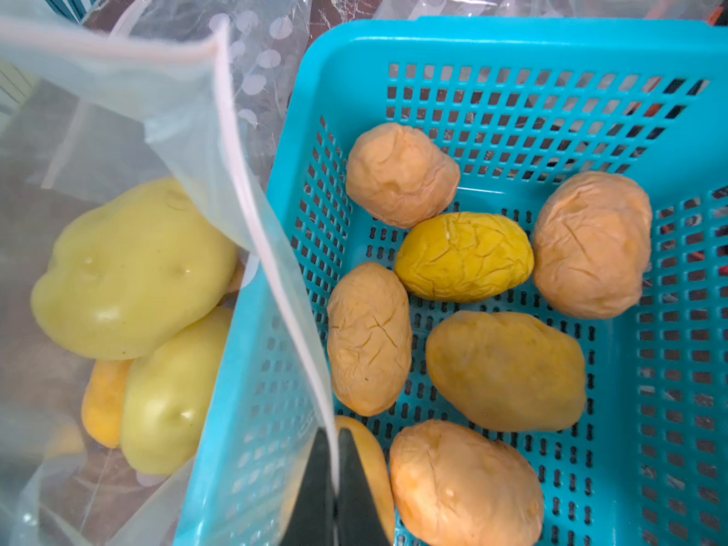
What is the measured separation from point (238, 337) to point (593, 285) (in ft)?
0.656

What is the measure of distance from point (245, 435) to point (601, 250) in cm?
21.6

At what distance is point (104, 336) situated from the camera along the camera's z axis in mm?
121

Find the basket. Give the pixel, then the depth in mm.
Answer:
(517, 42), 169 mm

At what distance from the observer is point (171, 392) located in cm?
15.2

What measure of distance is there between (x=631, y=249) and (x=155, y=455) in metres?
0.283

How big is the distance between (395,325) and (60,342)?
0.537ft

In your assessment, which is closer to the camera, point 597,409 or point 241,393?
point 241,393

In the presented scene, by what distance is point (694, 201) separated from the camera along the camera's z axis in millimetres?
212

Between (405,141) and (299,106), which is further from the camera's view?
(405,141)

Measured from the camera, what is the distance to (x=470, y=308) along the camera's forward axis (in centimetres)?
23.9

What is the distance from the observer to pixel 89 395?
17.8 cm

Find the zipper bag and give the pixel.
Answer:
(44, 142)

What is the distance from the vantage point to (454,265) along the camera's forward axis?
198 mm

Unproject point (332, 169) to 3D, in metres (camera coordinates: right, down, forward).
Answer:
(-0.022, -0.065, 0.202)

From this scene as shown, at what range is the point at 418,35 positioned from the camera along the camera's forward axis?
175 millimetres

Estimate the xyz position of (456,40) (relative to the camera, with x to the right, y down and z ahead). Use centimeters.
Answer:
(4.9, -11.9, 17.3)

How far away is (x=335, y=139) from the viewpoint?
0.201 meters
